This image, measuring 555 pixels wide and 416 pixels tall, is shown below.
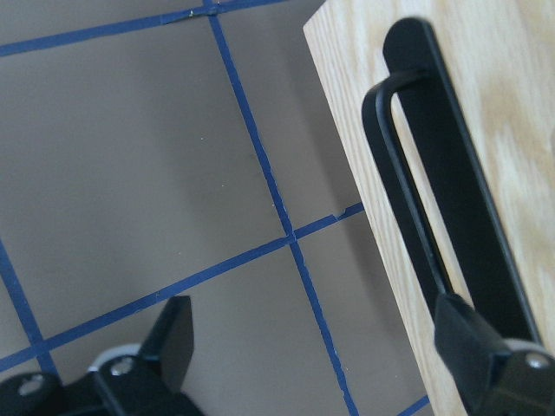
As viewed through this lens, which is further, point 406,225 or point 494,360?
point 406,225

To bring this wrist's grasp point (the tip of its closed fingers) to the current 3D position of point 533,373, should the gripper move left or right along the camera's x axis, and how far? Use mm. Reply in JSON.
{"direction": "right", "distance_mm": 46}

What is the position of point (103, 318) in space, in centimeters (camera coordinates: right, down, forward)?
(-15.6, 9.6, 34.9)

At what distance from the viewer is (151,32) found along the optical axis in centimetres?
37.1

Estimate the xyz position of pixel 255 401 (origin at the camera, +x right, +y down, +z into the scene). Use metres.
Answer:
(-0.029, 0.190, 0.395)

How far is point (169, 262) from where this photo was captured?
0.37m

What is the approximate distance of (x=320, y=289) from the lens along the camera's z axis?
424 millimetres

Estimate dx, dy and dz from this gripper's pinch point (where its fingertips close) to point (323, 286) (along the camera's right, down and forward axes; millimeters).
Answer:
(29, 45, 266)

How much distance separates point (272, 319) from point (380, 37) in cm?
27.5

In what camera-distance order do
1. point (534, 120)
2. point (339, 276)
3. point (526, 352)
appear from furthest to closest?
point (339, 276) → point (534, 120) → point (526, 352)

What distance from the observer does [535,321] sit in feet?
0.69

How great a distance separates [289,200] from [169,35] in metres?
0.19

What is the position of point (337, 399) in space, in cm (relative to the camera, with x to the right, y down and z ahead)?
(5.6, 20.3, 42.7)

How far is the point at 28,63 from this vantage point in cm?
33.4

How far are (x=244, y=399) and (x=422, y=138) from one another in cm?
30.1

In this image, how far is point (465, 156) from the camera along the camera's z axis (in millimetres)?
208

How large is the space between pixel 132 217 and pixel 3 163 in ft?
0.35

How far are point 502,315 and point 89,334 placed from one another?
31.4 cm

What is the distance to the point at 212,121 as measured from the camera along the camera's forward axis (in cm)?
38.8

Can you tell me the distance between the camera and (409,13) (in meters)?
0.23

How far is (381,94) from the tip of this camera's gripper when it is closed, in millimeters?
106

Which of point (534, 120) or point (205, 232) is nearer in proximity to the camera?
point (534, 120)

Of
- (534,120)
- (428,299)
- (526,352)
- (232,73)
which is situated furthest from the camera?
(232,73)

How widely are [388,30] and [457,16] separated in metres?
0.04

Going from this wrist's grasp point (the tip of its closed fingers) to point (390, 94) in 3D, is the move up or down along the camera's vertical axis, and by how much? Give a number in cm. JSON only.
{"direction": "up", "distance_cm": 9.3}

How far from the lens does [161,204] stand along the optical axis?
14.54 inches

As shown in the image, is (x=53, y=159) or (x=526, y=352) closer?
(x=526, y=352)
